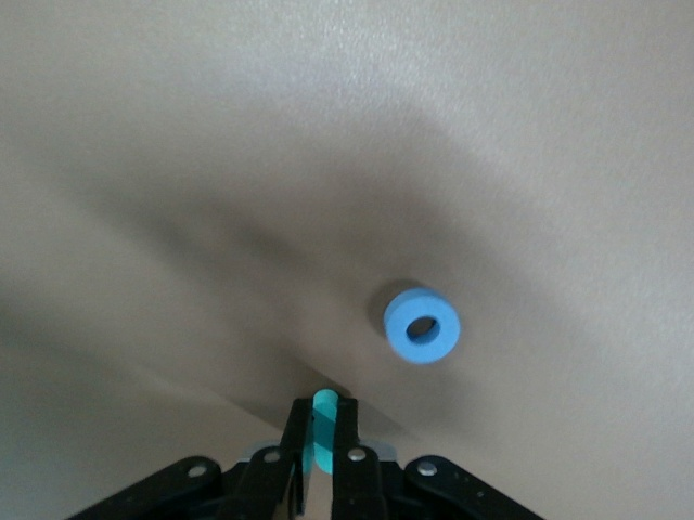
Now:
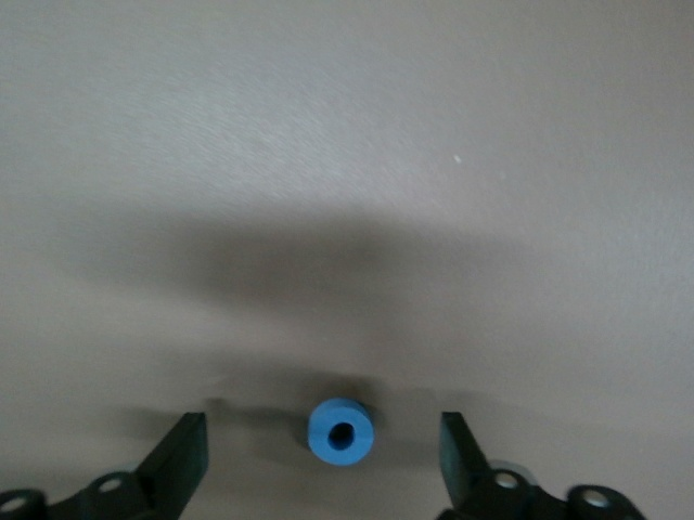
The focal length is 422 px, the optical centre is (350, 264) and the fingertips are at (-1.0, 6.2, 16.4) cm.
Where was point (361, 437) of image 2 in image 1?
[446, 331]
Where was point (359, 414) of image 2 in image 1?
[444, 305]
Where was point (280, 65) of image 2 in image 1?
out of view
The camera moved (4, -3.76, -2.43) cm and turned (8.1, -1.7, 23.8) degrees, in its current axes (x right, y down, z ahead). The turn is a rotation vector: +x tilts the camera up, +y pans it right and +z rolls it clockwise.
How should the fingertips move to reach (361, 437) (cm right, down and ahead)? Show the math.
Match in image 1: (446, 331)
Lens distortion: small
Corrected for the turn = (446, 331) rotated by (-8.1, 1.7, -23.8) degrees = (494, 344)
Shift in x = 494 - 361 = 133 px
Pixels from centre = 494 - 350 = 144 px
Depth = (focal length × move right - pixels from centre × move ahead) / shift = (422 × 4 - 144 × (-2.43)) / 133 = (1688 - (-349.92)) / 133 = 2037.92 / 133 = 15.3 cm
Right of the camera = (x - centre x) × depth / focal length = (361 - 350) × 15.3 / 422 = 0.4 cm
Down from the camera = (y - centre y) × depth / focal length = (437 - 264) × 15.3 / 422 = 6.3 cm
From the fingertips = (right, down, depth) - fingertips = (0.4, 6.3, 15.3) - (-1.0, 6.2, 16.4) = (1.4, 0.1, -1.1) cm
Would the fingertips close on that exact spot? yes
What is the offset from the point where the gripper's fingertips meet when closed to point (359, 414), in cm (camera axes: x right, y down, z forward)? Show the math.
Match in image 1: (444, 305)
Lens distortion: small
Corrected for the turn = (444, 305) rotated by (-8.1, 1.7, -23.8) degrees = (480, 320)
Shift in x = 480 - 359 = 121 px
Pixels from centre = 480 - 350 = 130 px
Depth = (focal length × move right - pixels from centre × move ahead) / shift = (422 × 4 - 130 × (-2.43)) / 121 = (1688 - (-315.9)) / 121 = 2003.9 / 121 = 16.6 cm
Right of the camera = (x - centre x) × depth / focal length = (359 - 350) × 16.6 / 422 = 0.4 cm
Down from the camera = (y - centre y) × depth / focal length = (414 - 264) × 16.6 / 422 = 5.9 cm
From the fingertips = (right, down, depth) - fingertips = (0.4, 5.9, 16.6) - (-1.0, 6.2, 16.4) = (1.4, -0.3, 0.2) cm
Would the fingertips close on that exact spot? yes
